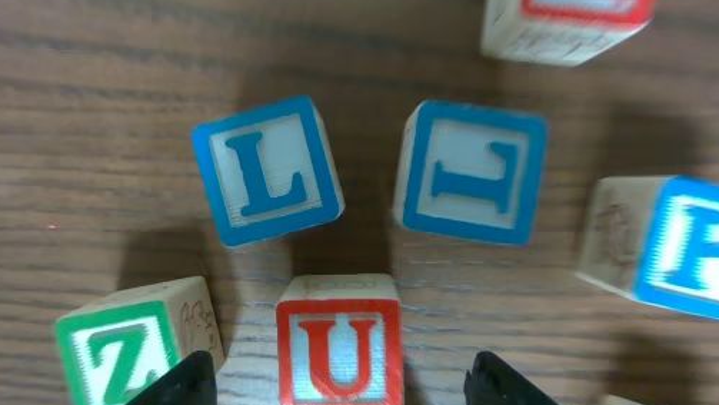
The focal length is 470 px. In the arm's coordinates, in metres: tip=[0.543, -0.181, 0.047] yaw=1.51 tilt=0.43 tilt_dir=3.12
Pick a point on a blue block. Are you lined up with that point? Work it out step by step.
Blue block: pixel (716, 241)
Going straight down, the gripper lands at: (335, 354)
Gap right in the picture ≈ 0.087 m
Gap up in the picture ≈ 0.028 m
Picture right, in the arm's axes = (cos(yaw), sin(yaw)) = (cos(1.51), sin(1.51)) = (0.061, 0.998)
Picture up, in the arm's axes = (-sin(yaw), cos(yaw)) = (-0.998, 0.061)
Move = gap right × picture right + gap up × picture up = 0.087 × (0.061, 0.998) + 0.028 × (-0.998, 0.061) = (-0.023, 0.089) m
Goal = tip + move = (0.543, -0.181) + (-0.023, 0.089) = (0.520, -0.092) m
Distance to move = √((-0.023)² + 0.089²) = 0.092 m
Lined up (within 0.02 m)? 0.092 ≥ 0.02, so no
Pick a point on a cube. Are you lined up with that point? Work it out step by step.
Cube: pixel (472, 148)
Going straight down, the gripper lands at: (335, 354)
Gap right in the picture ≈ 0.031 m
Gap up in the picture ≈ 0.049 m
Picture right, in the arm's axes = (cos(yaw), sin(yaw)) = (cos(1.51), sin(1.51)) = (0.061, 0.998)
Picture up, in the arm's axes = (-sin(yaw), cos(yaw)) = (-0.998, 0.061)
Move = gap right × picture right + gap up × picture up = 0.031 × (0.061, 0.998) + 0.049 × (-0.998, 0.061) = (-0.047, 0.034) m
Goal = tip + move = (0.543, -0.181) + (-0.047, 0.034) = (0.496, -0.147) m
Distance to move = √((-0.047)² + 0.034²) = 0.058 m
Lined up (within 0.02 m)? 0.058 ≥ 0.02, so no
